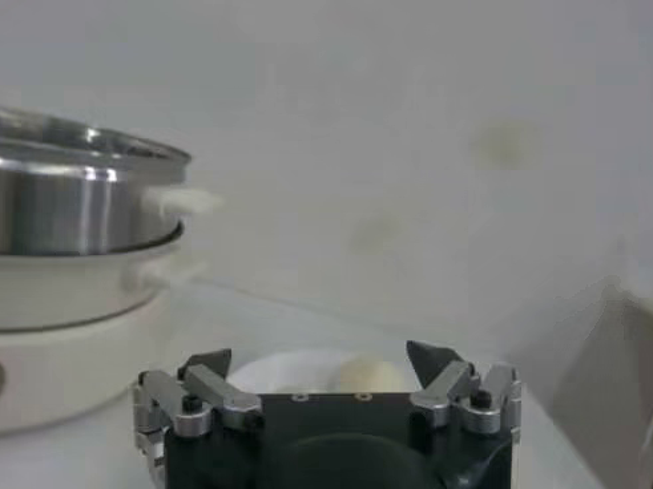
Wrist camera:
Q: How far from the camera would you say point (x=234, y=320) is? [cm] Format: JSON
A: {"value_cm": 59.2}
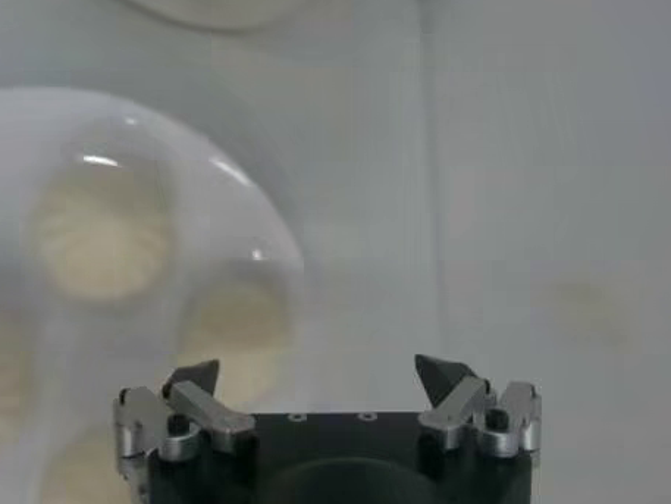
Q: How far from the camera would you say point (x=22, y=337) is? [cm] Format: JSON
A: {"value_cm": 25.6}
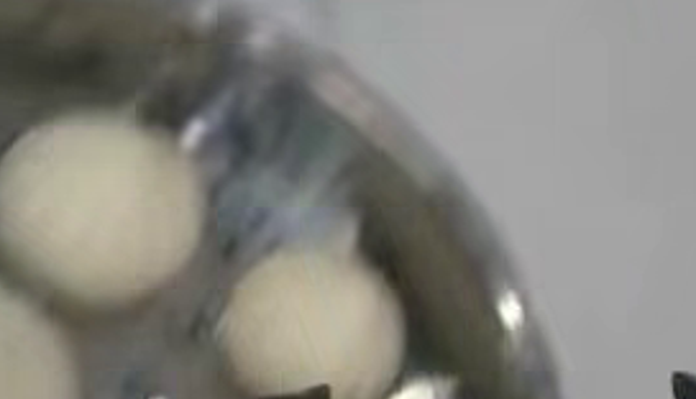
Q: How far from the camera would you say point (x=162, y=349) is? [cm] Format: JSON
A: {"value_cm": 33.6}
